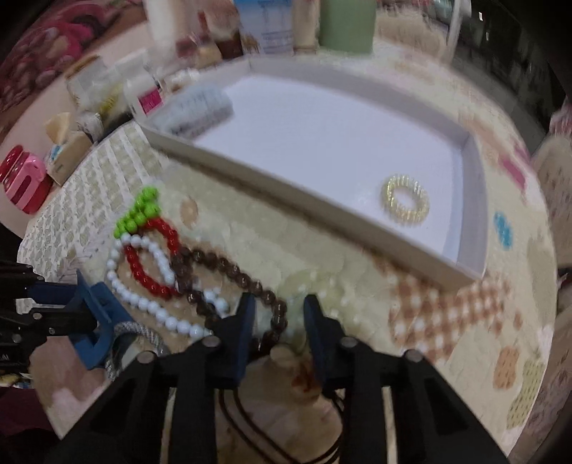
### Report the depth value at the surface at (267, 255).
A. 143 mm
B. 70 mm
A

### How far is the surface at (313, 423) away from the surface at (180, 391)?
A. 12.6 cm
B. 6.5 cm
B

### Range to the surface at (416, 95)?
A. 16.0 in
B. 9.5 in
B

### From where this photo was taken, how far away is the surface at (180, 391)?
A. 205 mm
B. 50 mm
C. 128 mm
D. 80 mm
B

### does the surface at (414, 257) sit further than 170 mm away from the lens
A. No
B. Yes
A

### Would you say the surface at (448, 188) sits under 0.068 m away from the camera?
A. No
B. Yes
A

